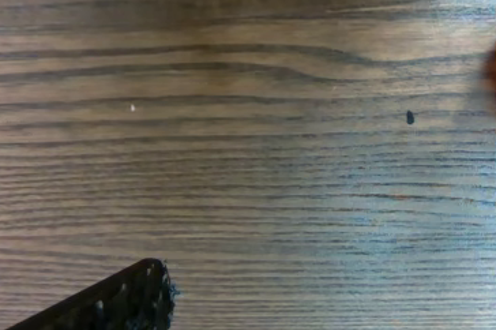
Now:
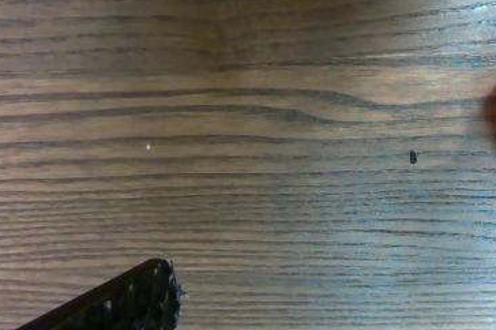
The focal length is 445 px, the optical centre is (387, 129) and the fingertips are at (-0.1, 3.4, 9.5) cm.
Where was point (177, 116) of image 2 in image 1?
[163, 75]
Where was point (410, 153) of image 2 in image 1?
[407, 113]
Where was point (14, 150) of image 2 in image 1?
out of view
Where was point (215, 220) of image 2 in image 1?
[206, 185]
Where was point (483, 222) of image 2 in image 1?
[483, 186]
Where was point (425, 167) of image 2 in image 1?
[423, 128]
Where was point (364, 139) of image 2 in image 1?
[359, 99]
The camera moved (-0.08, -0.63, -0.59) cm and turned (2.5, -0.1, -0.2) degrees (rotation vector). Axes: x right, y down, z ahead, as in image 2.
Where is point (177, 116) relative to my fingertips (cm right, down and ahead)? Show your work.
Match in image 1: (163, 75)
Lens distortion: small
With the camera's turn undone = (163, 75) rotated by (-2.5, 0.1, 0.2) degrees = (165, 94)
Shift in y = 94 - 116 = -22 px
Pixels from centre = 94 - 129 = -35 px
Depth = (focal length × move down - pixels from centre × move ahead) / shift = (445 × (-0.63) - (-35) × (-0.59)) / (-22) = (-280.35 - 20.65) / (-22) = -301 / (-22) = 13.7 cm
Right of the camera = (x - centre x) × depth / focal length = (177 - 387) × 13.7 / 445 = -6.5 cm
Down from the camera = (y - centre y) × depth / focal length = (116 - 129) × 13.7 / 445 = -0.4 cm
Offset = (right, down, depth) - fingertips = (-6.5, -0.4, 13.7) - (-0.1, 3.4, 9.5) = (-6.4, -3.8, 4.2) cm
Would the fingertips close on that exact spot? no
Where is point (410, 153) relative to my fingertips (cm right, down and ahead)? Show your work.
Match in image 1: (407, 113)
Lens distortion: small
With the camera's turn undone = (407, 113) rotated by (-2.5, 0.1, 0.2) degrees = (408, 132)
Shift in y = 132 - 153 = -21 px
Pixels from centre = 132 - 129 = 3 px
Depth = (focal length × move down - pixels from centre × move ahead) / shift = (445 × (-0.63) - 3 × (-0.59)) / (-21) = (-280.35 - (-1.77)) / (-21) = -278.58 / (-21) = 13.3 cm
Right of the camera = (x - centre x) × depth / focal length = (410 - 387) × 13.3 / 445 = 0.7 cm
Down from the camera = (y - centre y) × depth / focal length = (153 - 129) × 13.3 / 445 = 0.7 cm
Offset = (right, down, depth) - fingertips = (0.7, 0.7, 13.3) - (-0.1, 3.4, 9.5) = (0.8, -2.7, 3.8) cm
Would the fingertips close on that exact spot? no
